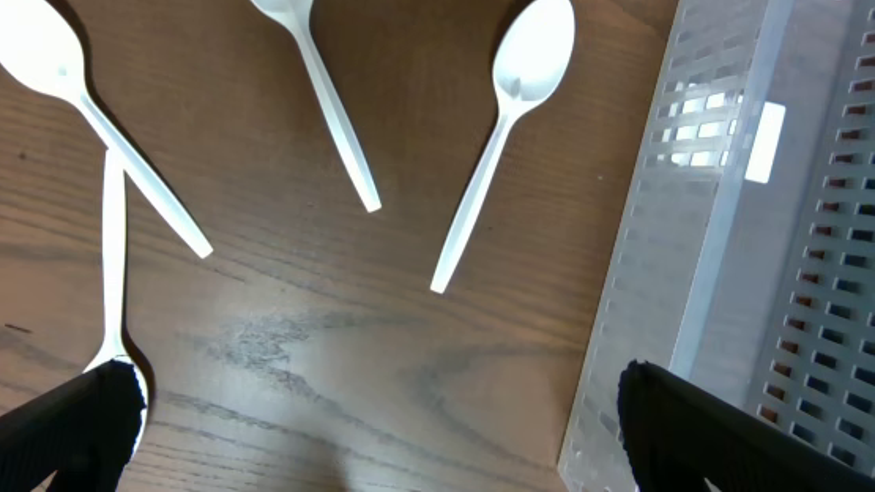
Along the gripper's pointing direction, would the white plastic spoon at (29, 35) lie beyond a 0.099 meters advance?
Yep
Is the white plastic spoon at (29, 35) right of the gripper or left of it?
Left
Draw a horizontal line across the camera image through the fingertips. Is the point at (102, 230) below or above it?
Above
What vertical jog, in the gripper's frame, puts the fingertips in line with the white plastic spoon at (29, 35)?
0.039 meters up
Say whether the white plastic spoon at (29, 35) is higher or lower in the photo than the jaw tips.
Higher
